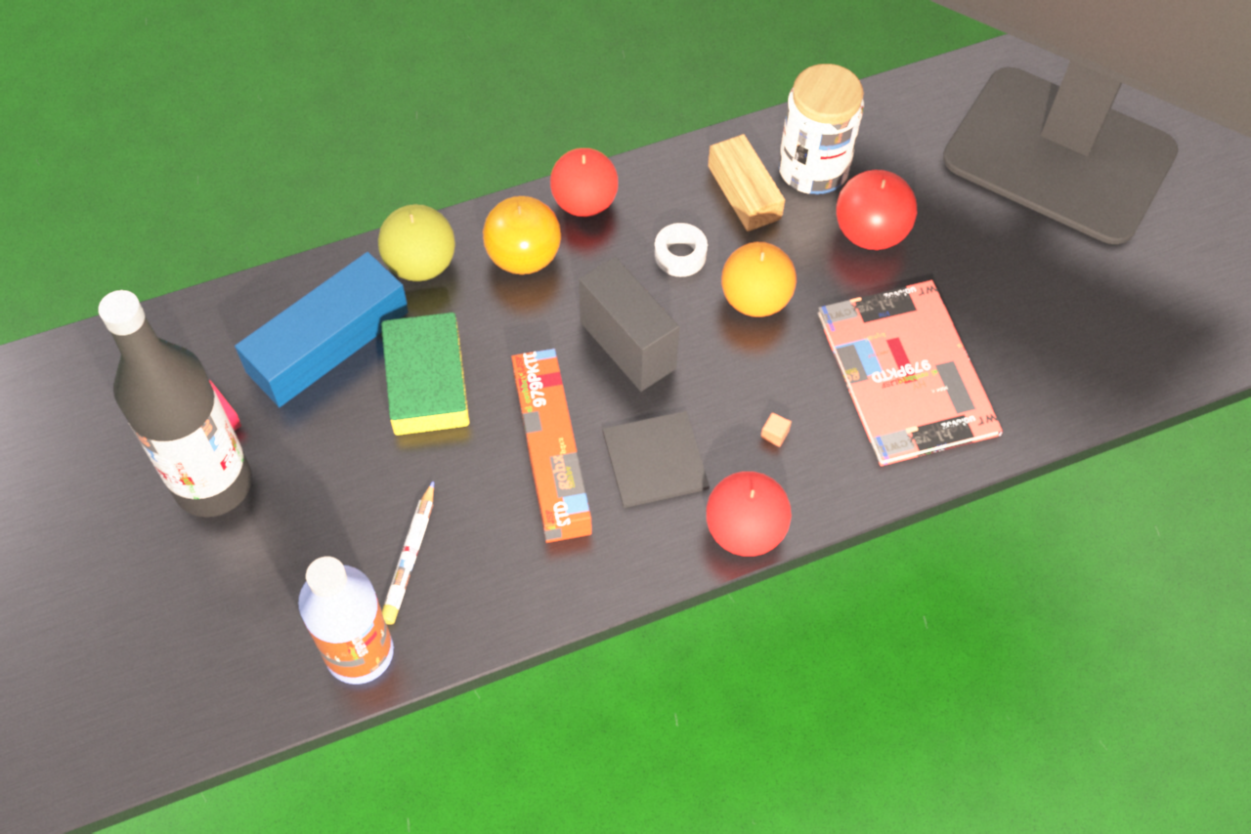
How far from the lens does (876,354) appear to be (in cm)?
145.2

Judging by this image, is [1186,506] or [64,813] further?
[1186,506]

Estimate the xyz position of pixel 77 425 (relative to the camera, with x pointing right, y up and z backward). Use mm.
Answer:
(-533, -8, -1416)

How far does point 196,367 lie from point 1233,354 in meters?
1.004

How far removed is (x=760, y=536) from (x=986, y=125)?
58.7 centimetres

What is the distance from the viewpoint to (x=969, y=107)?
1.622 meters

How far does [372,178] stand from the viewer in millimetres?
2446

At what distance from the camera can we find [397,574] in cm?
132.9

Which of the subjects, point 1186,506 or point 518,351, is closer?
point 518,351

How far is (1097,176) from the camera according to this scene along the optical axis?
5.131 feet

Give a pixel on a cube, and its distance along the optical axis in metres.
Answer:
[775,429], 1.397 metres

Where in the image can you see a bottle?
(345, 621)

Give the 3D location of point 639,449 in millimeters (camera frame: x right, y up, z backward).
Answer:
(14, -32, -1400)

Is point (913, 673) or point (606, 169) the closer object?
point (606, 169)

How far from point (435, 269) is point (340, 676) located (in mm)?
425

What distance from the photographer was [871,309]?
4.849 feet

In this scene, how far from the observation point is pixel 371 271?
1.445m

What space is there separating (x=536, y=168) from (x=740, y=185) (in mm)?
991

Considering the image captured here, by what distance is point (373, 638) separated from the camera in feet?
4.039
